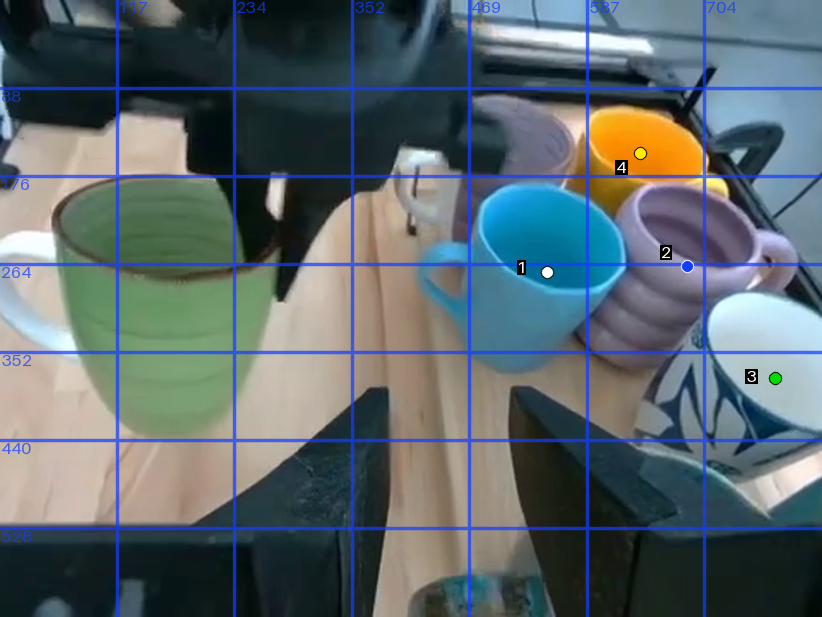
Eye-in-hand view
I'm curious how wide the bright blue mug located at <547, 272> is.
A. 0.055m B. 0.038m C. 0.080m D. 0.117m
D
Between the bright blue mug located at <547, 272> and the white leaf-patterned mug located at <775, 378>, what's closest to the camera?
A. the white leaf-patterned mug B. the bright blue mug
A
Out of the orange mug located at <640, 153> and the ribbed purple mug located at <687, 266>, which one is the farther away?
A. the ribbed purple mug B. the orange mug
B
